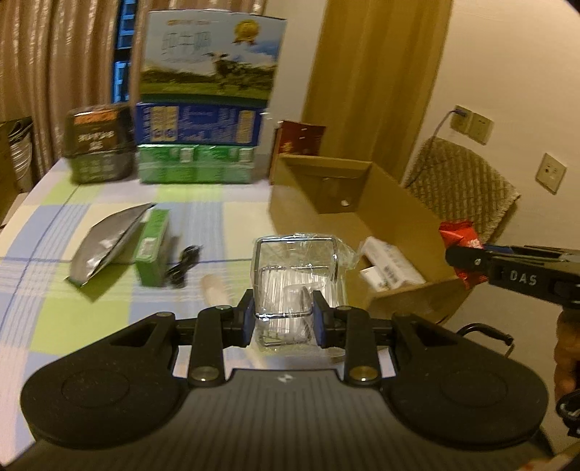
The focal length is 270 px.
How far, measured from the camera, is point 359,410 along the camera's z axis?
0.156 feet

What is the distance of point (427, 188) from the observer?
33.61 inches

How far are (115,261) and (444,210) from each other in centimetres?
90.5

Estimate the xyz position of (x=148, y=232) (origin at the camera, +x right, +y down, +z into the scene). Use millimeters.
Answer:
(-196, 2, 355)

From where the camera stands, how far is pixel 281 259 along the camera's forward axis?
0.182 m

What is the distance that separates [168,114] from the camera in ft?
1.589

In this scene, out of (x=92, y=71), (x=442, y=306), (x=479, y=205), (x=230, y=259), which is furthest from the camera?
(x=92, y=71)

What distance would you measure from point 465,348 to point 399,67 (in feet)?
3.166

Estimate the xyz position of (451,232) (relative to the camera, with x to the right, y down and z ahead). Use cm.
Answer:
(15.6, 0.2, 22.3)

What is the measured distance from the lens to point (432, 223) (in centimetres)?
39.5

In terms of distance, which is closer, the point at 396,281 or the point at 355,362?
the point at 355,362

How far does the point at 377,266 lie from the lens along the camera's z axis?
0.425 m

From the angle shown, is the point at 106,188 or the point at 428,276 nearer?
the point at 428,276

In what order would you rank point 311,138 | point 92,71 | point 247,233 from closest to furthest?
point 247,233, point 311,138, point 92,71

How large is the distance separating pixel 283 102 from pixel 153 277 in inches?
31.52

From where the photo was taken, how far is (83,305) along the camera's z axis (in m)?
0.288

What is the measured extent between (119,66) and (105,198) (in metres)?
1.147

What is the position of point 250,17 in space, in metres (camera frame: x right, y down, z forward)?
(-0.067, -0.409, 0.397)

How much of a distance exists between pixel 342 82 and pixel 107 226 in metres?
0.742

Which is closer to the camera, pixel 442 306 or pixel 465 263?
pixel 465 263

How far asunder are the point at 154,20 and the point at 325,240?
0.516 meters

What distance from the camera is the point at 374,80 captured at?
75.7 cm

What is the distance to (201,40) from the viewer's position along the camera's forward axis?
405mm
